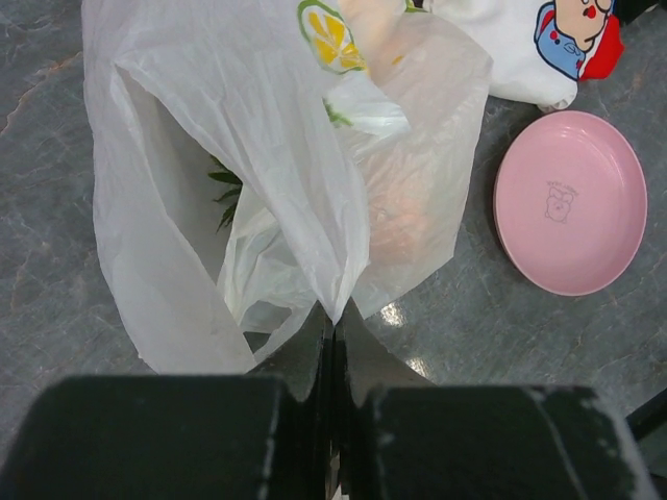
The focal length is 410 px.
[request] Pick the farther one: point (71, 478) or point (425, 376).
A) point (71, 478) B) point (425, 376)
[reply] B
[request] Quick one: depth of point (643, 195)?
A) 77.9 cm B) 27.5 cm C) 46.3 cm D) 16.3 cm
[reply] C
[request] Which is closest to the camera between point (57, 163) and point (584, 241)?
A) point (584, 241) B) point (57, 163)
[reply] B
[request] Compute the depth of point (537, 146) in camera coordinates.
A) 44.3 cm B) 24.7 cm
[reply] A
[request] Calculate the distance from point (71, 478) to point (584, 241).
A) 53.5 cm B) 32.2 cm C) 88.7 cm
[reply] A
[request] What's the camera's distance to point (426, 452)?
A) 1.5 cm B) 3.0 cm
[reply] B
